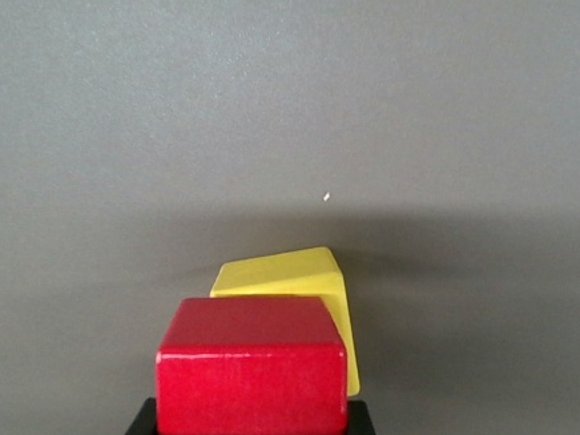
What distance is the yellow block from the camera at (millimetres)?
189 millimeters
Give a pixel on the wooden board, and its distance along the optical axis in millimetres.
I can't tell, because I don't see any wooden board.
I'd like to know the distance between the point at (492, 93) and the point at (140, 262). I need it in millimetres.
176 millimeters
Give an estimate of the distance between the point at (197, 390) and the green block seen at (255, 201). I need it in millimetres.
The camera can't see the green block from here.
